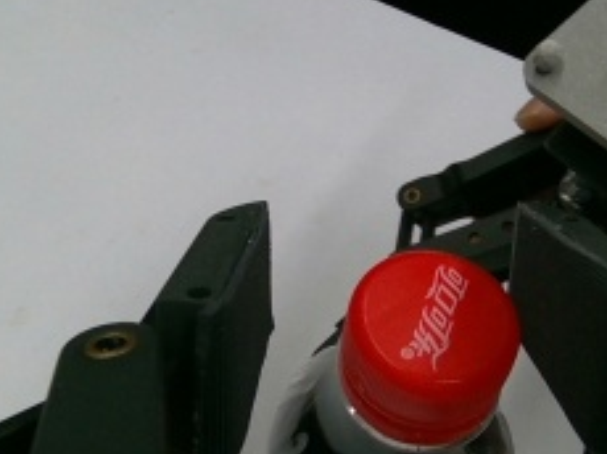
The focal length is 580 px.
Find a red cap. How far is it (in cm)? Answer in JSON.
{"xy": [428, 331], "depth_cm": 10.6}
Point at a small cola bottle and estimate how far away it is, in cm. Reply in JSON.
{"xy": [389, 447], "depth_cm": 11.7}
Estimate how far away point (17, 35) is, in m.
0.385
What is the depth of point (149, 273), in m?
0.302
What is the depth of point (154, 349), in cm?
7.2
